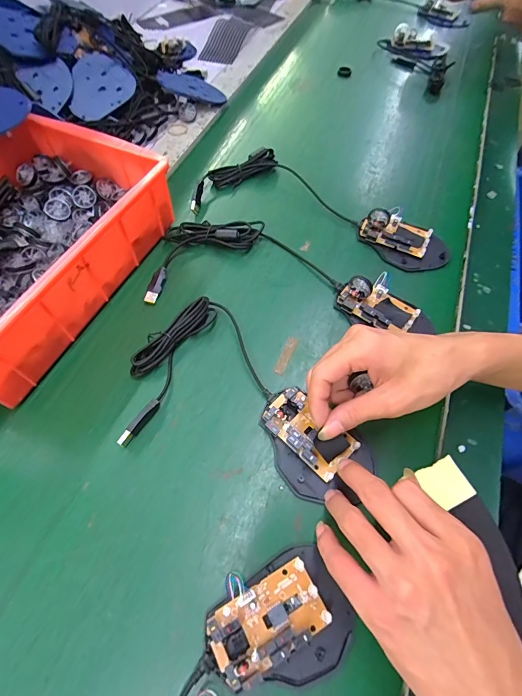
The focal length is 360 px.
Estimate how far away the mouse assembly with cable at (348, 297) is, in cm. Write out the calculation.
Opposite edges: (146, 289), (430, 322)
Real size ≈ 31.8 cm
Size in the image = √((430 - 146)² + (322 - 289)²) = 286 px
Depth = focal length · real size / size in the image = 360 · 31.8 / 286 = 40.0 cm
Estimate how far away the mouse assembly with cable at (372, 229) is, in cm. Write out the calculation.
Opposite edges: (198, 183), (449, 251)
Real size ≈ 32.8 cm
Size in the image = √((449 - 198)² + (251 - 183)²) = 260 px
Depth = focal length · real size / size in the image = 360 · 32.8 / 260 = 45.4 cm
